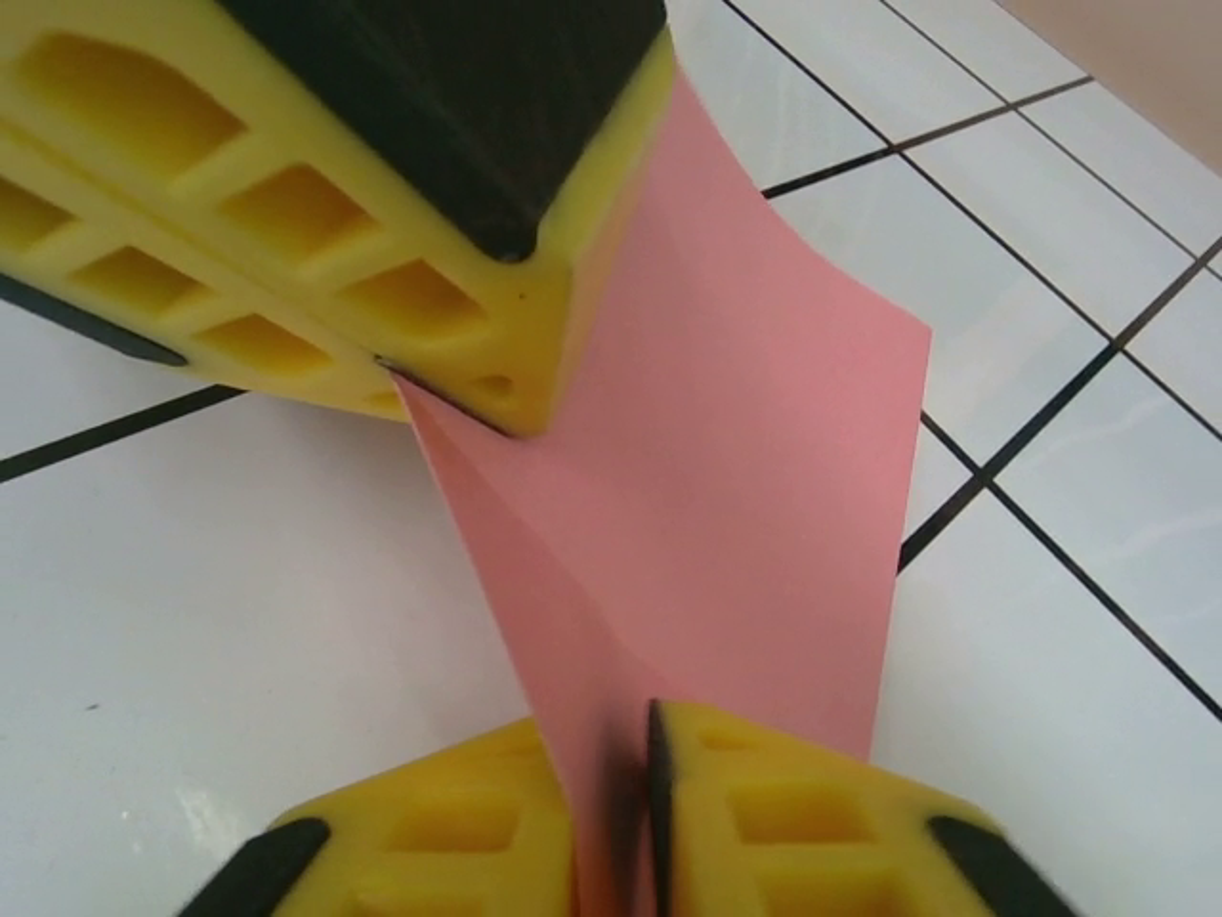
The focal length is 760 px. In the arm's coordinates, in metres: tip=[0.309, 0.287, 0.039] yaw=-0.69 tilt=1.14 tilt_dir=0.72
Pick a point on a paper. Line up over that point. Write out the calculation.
Paper: at (745, 480)
Where the gripper would land: (565, 799)
Offset right in the image ≈ 0.028 m
Offset up in the image ≈ 0.053 m
Image right, in the arm's axes = (cos(yaw), sin(yaw)) = (cos(-0.69), sin(-0.69)) = (0.771, -0.637)
Image up, in the arm's axes = (-sin(yaw), cos(yaw)) = (0.637, 0.771)
Move = offset right * image right + offset up * image up = 0.028 * (0.771, -0.637) + 0.053 * (0.637, 0.771) = (0.055, 0.023) m
Target = tip + move = (0.309, 0.287) + (0.055, 0.023) = (0.364, 0.310) m
Length of the move = sqrt(0.055^2 + 0.023^2) = 0.060 m
Lined up to begin with (within 0.02 m)? 0.060 >= 0.02, so no
